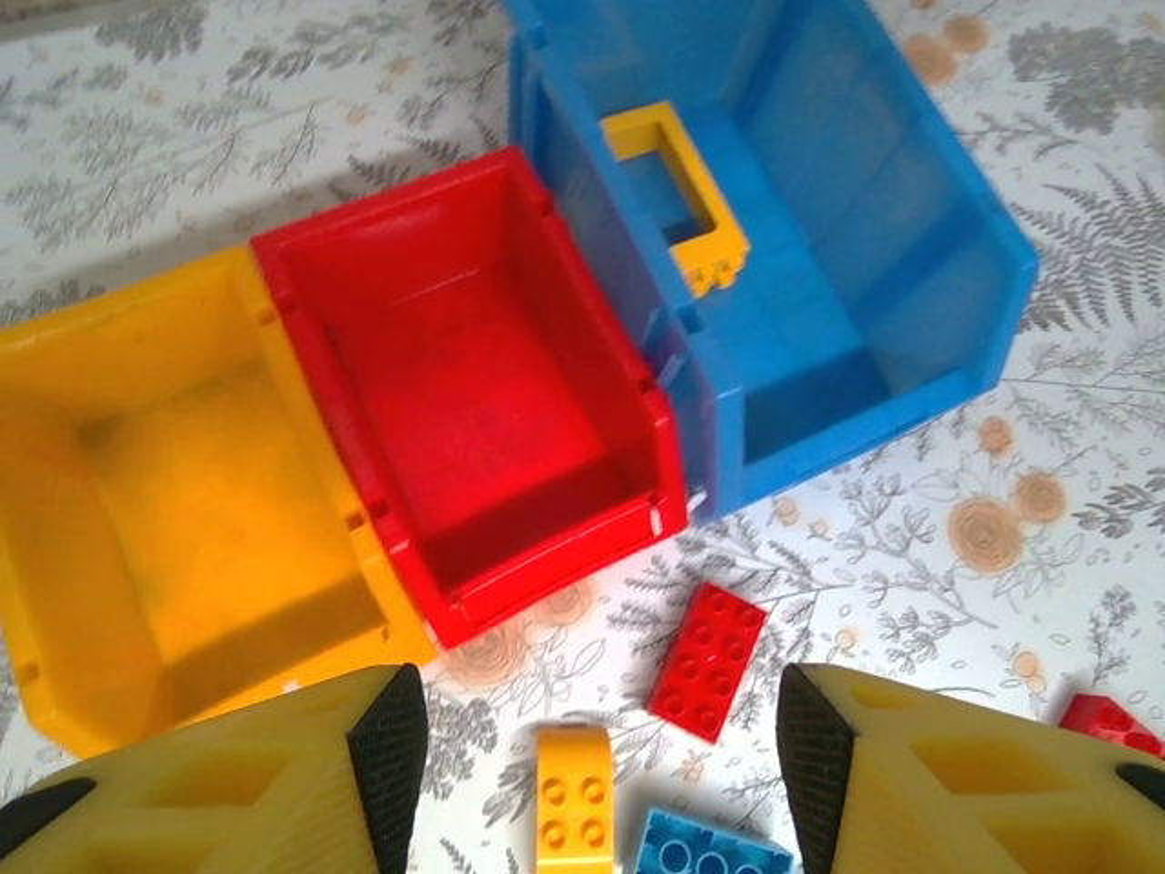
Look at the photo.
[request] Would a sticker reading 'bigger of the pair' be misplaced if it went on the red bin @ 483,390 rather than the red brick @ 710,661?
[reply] no
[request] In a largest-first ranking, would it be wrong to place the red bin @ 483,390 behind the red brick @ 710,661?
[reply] yes
